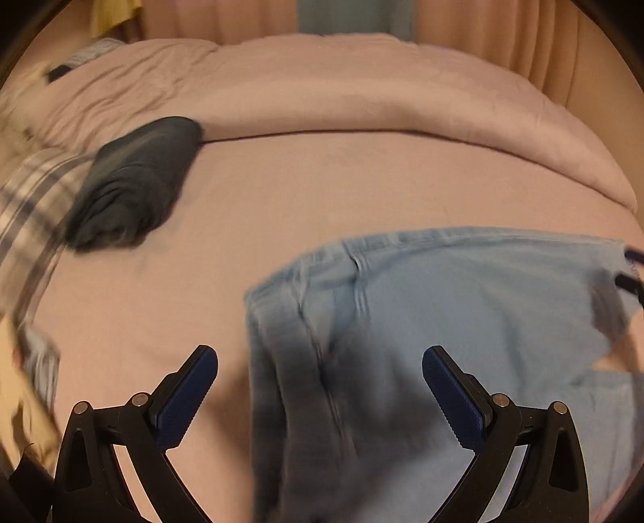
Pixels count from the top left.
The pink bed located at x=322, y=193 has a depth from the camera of 8.8 inches.
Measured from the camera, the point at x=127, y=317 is 6.3 inches away.
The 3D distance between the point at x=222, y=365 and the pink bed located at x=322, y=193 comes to 6.6 inches.
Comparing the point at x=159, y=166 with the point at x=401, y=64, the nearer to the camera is the point at x=159, y=166.
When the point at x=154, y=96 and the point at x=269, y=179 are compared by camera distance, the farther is the point at x=154, y=96.
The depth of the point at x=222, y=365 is 5.7 inches.
